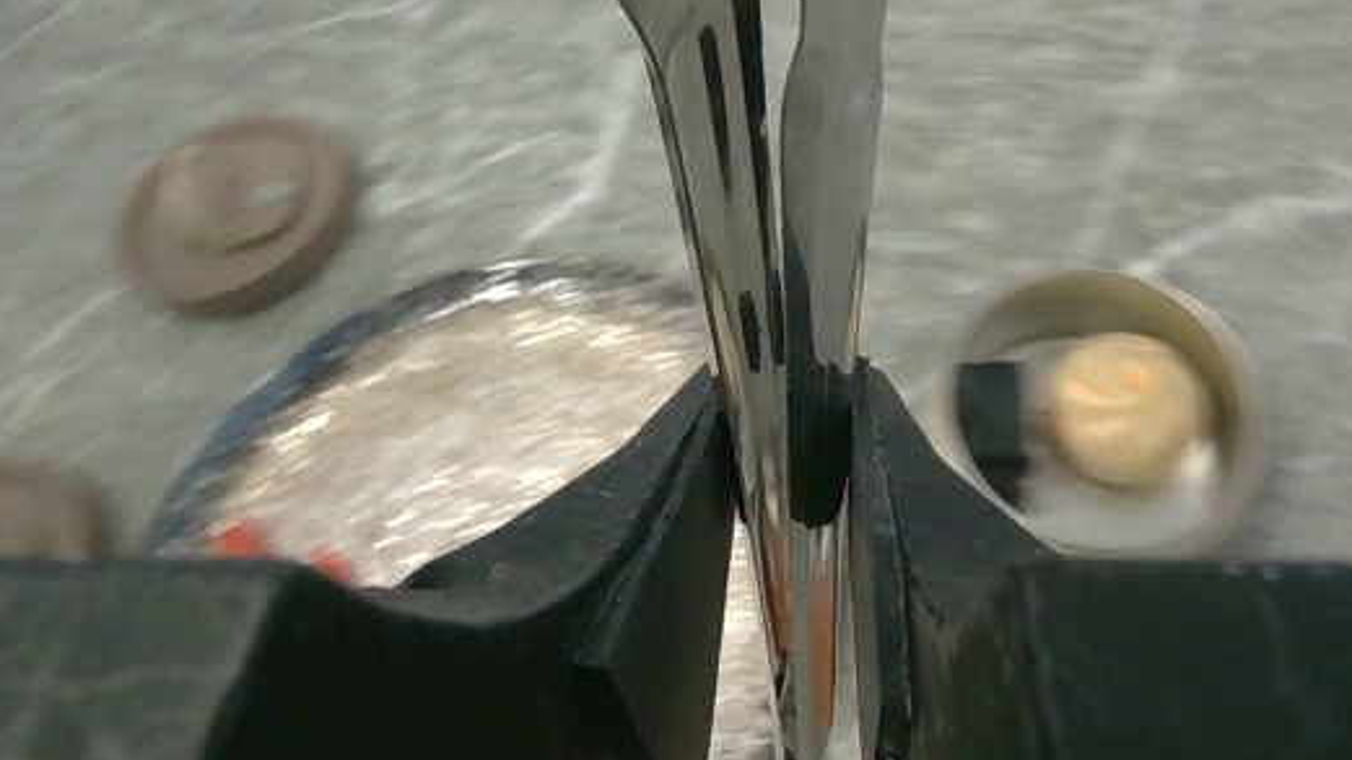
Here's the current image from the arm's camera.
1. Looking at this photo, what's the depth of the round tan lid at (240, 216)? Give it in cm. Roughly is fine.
50 cm
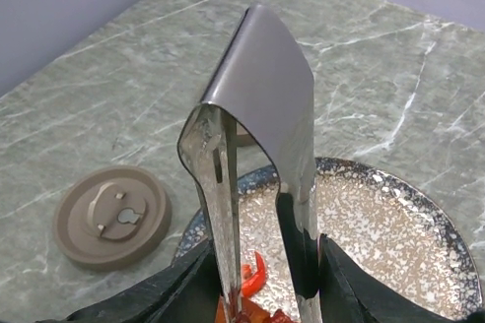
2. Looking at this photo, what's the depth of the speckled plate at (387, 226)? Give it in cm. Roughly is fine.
38 cm
